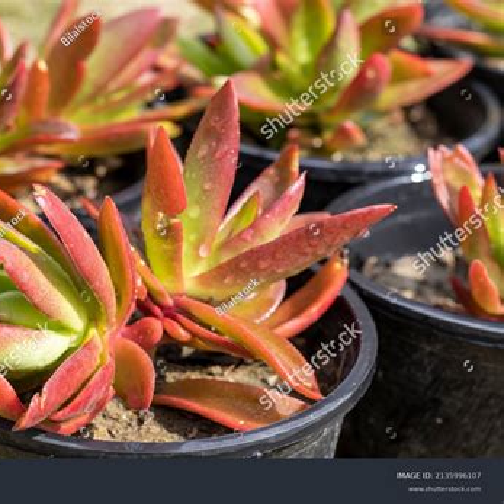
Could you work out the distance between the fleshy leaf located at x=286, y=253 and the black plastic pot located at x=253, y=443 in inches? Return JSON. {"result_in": 3.0}
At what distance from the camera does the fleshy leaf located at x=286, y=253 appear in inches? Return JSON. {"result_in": 25.2}
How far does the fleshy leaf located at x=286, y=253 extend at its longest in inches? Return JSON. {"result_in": 3.3}
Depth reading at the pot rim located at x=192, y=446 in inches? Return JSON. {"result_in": 24.0}
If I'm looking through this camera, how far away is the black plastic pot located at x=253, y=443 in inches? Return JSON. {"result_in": 24.1}
